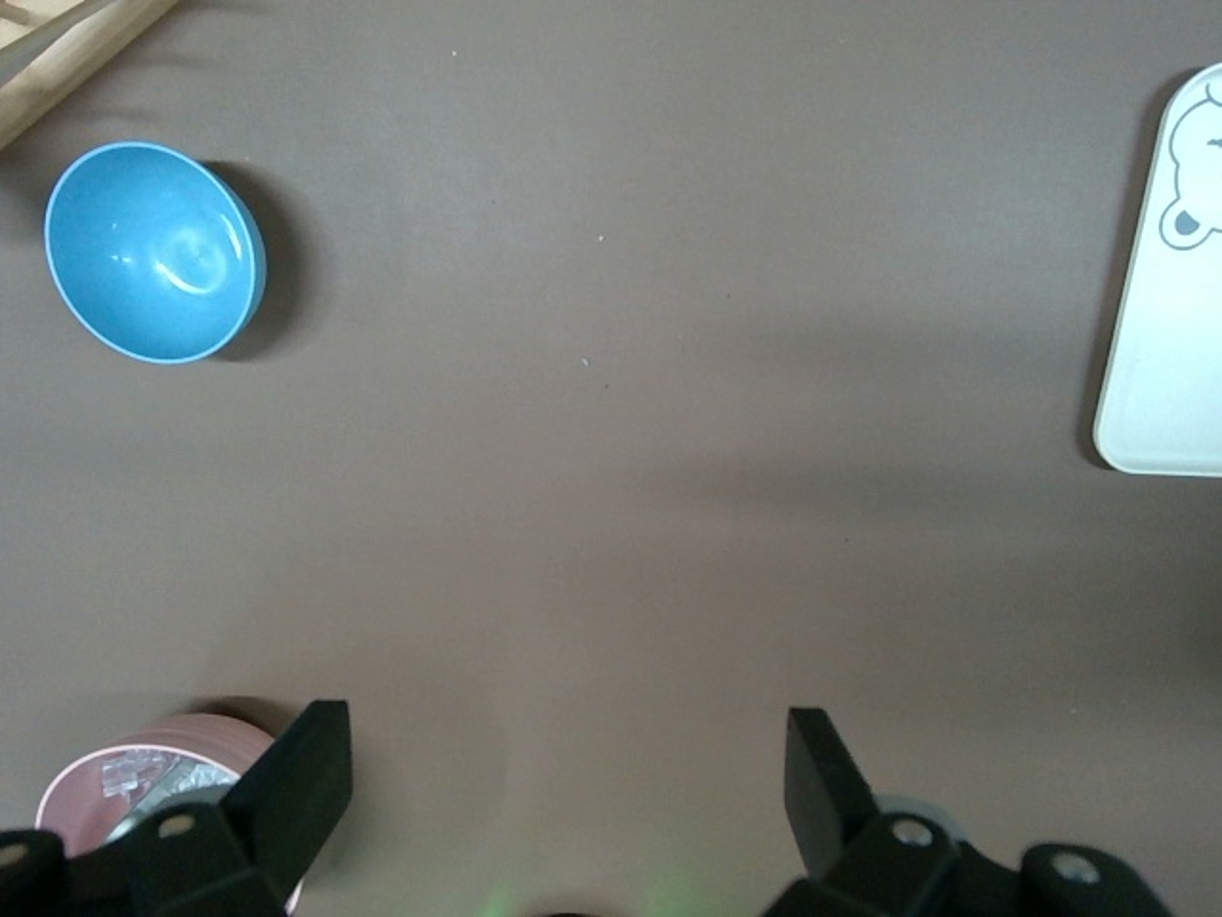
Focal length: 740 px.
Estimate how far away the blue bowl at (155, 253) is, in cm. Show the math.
Real size ~ 13.3 cm
Opposite edges: (81, 322), (222, 181)
Size in pixels = sqrt((222 - 81)**2 + (322 - 181)**2) = 199 px
Depth = focal length * real size / size in pixels = 740 * 13.3 / 199 = 49.5 cm
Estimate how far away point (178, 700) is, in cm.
61.7
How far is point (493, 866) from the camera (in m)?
0.65
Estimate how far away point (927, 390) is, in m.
0.53
